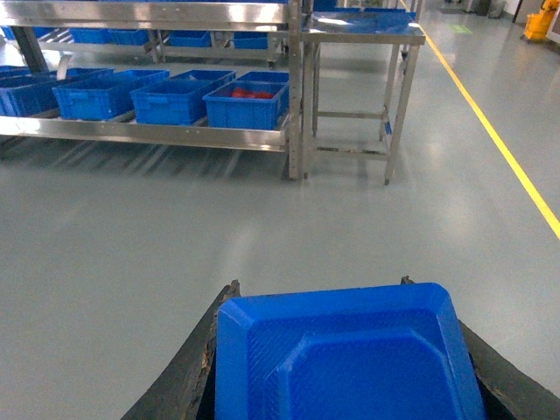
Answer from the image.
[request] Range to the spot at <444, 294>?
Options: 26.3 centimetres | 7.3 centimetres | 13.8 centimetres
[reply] 7.3 centimetres
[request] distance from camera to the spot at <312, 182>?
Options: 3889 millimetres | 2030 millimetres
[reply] 2030 millimetres
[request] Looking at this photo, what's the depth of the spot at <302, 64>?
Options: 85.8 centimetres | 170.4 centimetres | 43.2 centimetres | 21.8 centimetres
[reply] 170.4 centimetres
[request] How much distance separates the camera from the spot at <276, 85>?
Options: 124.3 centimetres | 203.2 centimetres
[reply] 203.2 centimetres
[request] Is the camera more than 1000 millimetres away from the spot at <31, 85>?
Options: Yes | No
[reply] Yes
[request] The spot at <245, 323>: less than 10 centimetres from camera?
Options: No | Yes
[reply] Yes
